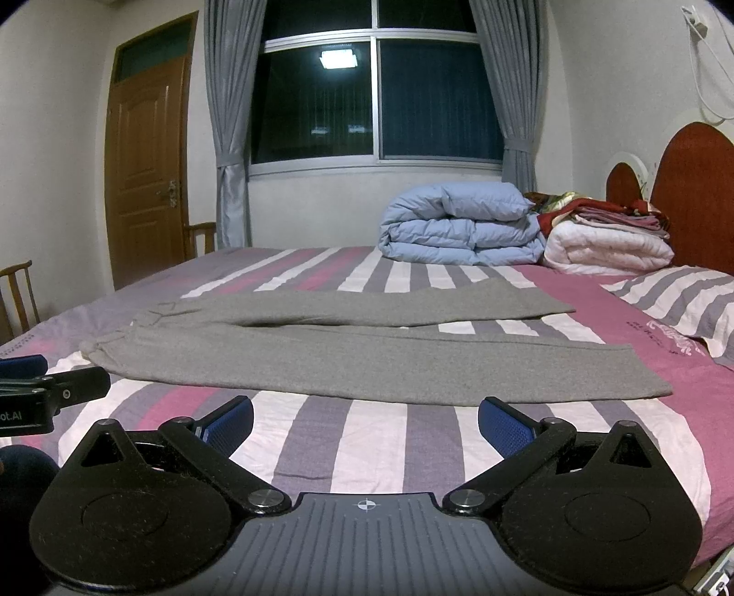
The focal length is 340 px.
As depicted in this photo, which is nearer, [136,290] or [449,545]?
[449,545]

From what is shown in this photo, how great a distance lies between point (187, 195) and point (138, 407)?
2.05 m

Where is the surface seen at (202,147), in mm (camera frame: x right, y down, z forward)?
(-1043, -1070, 1789)

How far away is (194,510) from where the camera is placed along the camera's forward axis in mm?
48

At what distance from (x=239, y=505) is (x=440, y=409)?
282 millimetres

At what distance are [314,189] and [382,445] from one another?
185.3 centimetres

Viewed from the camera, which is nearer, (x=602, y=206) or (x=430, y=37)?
(x=602, y=206)

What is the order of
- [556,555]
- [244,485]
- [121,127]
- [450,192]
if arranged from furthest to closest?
1. [121,127]
2. [450,192]
3. [244,485]
4. [556,555]

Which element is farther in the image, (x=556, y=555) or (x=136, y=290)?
(x=136, y=290)

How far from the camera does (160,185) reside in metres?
1.86

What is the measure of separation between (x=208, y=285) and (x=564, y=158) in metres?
2.03

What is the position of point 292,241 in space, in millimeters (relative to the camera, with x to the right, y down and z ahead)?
(-447, -448, 1974)

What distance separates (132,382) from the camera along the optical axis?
0.35 meters

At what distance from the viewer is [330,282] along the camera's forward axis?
2.699 ft

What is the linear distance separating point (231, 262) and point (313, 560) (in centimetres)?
131.8

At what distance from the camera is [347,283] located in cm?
80.5

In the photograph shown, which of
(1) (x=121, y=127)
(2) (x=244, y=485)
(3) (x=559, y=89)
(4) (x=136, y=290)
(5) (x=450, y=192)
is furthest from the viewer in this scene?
(1) (x=121, y=127)

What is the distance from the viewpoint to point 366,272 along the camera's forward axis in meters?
0.91

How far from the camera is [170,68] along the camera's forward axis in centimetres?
159.6

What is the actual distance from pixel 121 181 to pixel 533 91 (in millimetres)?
2776

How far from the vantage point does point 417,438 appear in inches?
10.76

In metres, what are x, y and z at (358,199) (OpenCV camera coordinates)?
(-0.050, -0.672, 1.884)

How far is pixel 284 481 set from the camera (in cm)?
22.9
